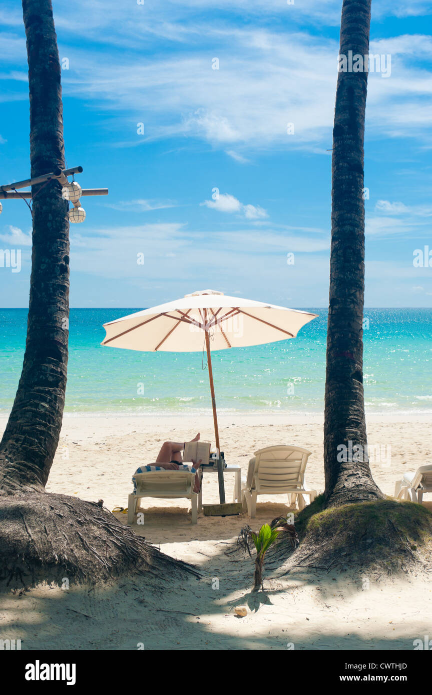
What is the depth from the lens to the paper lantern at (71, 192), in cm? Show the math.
Edges: (73, 181), (73, 203)
Physical size across the line of sight ≈ 25.3 cm
Apparent size = 203 − 181 = 22 px
Focal length ≈ 520 px
Distance from the camera = focal length × physical size / apparent size = 520 × 25.3 / 22 = 598.0 cm
